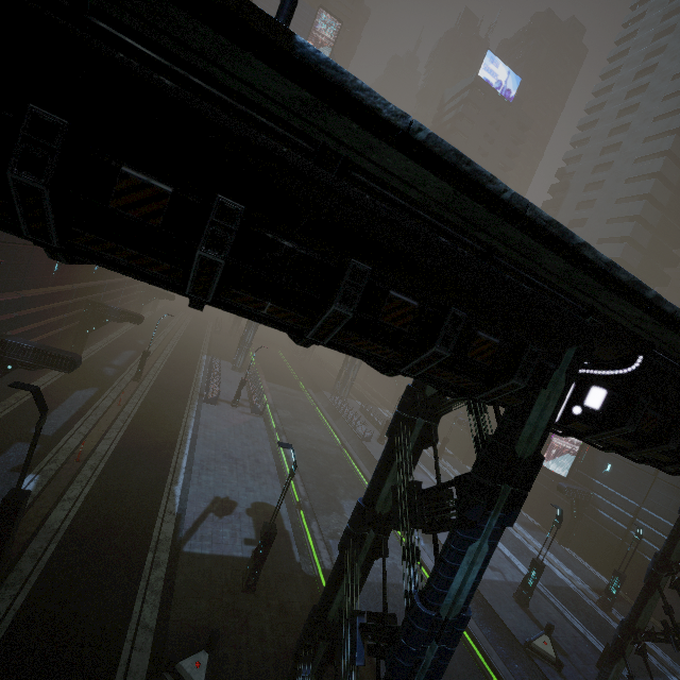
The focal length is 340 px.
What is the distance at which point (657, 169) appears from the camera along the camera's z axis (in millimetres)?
45062

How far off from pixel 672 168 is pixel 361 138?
64758mm

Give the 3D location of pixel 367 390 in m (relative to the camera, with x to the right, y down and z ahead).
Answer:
(4.68, 8.71, 58.69)

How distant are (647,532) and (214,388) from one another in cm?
3395

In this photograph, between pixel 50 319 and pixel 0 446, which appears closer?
pixel 0 446

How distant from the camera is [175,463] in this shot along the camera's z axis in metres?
18.0

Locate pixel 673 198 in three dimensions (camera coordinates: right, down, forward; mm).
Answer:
(45647, -19438, 46594)

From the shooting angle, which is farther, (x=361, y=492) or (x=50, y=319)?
(x=361, y=492)

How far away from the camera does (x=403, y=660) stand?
556cm

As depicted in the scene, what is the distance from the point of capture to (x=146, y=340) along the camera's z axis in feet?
120

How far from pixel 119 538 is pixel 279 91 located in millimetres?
15382

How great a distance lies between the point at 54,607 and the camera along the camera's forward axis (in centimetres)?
954

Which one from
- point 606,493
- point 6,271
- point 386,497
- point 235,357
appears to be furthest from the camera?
point 235,357

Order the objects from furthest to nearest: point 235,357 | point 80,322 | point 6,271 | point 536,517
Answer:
1. point 235,357
2. point 536,517
3. point 80,322
4. point 6,271

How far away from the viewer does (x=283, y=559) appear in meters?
14.5

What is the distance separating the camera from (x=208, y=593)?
11.7 metres

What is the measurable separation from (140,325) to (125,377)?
18.5 metres

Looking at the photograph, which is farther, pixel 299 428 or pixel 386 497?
pixel 299 428

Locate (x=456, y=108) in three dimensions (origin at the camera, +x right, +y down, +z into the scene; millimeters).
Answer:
(23590, -46856, 68938)

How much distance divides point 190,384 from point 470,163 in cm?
3087

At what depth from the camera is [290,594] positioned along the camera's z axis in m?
13.0

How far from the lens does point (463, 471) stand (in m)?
36.2

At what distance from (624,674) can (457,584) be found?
19.3m
